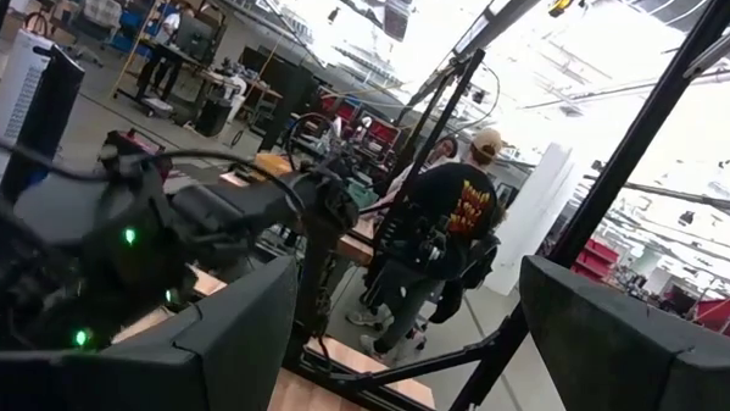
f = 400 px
[request] What depth does the camera see the spot at pixel (356,56) at?
[1] 5.26 meters
[2] 1.23 meters
[3] 0.60 meters
[4] 2.55 meters
[reply] [1] 5.26 meters
[request] I need the actual distance from the spot at pixel (616,26) to the spot at pixel (166,83), not the on-screen one.
[1] 11.15 meters
[2] 2.48 meters
[3] 5.26 meters
[reply] [3] 5.26 meters
[request] How much farther from the camera is the spot at pixel (166,83) than the spot at pixel (66,337)?
[1] 9.86 meters
[2] 5.15 meters
[reply] [2] 5.15 meters
[request] For this image, is the spot at pixel (135,196) less than 0.5 meters away from the camera?
[1] No
[2] Yes
[reply] [2] Yes
[request] What distance separates the spot at pixel (418,37) from the camera?
[1] 5.01 meters
[2] 1.27 meters
[3] 0.64 meters
[4] 2.52 meters
[reply] [1] 5.01 meters
[request] What margin of depth does the spot at pixel (701,221) have over the spot at pixel (616,26)?
[1] 1.23 meters
[2] 1.76 meters
[reply] [1] 1.23 meters
